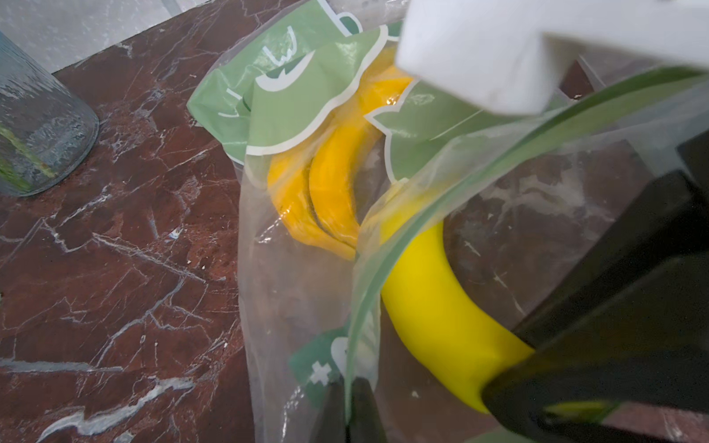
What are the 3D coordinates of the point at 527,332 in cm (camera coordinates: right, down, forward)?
(6.1, 3.7, 10.7)

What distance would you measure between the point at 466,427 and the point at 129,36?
24.85 inches

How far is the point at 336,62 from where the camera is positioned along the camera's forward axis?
197mm

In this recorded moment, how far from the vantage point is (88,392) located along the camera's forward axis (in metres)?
0.203

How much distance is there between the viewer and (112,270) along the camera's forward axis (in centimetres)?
24.6

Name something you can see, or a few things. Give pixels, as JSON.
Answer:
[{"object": "bright yellow banana", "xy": [433, 310]}, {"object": "zip-top bag", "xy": [289, 292]}]

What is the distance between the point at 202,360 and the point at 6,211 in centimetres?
31.0

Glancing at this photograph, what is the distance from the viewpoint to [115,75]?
39.1 centimetres

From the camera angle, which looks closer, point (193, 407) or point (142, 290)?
point (193, 407)

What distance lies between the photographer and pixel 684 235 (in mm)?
75

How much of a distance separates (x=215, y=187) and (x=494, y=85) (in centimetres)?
25.8

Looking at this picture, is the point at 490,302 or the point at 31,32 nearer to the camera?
the point at 490,302

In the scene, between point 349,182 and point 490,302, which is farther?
point 349,182

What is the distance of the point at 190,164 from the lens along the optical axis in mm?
284

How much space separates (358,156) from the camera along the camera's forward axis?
0.202 meters

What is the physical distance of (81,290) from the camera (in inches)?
9.62

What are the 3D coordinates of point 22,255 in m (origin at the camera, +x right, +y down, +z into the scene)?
(-0.315, 0.030, 0.277)

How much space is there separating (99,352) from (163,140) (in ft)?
0.636
